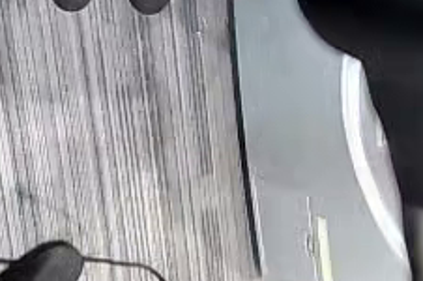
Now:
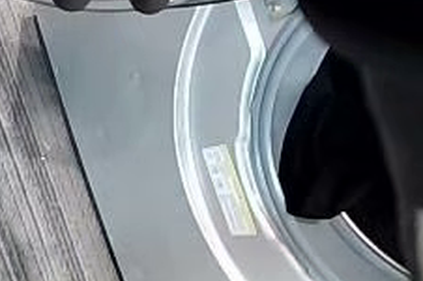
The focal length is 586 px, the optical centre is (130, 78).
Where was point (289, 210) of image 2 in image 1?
out of view
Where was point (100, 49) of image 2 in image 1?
out of view
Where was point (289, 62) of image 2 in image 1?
out of view
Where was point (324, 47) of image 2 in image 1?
out of view
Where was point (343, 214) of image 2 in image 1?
out of view
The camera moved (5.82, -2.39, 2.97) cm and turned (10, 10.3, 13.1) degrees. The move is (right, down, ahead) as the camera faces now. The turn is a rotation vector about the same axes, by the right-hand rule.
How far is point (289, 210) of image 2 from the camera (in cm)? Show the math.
Same point in image 1: out of view, so can't triangulate
Depth ~ 52.5 cm
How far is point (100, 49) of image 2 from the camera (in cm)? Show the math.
Same point in image 1: out of view, so can't triangulate
Depth ~ 63.3 cm
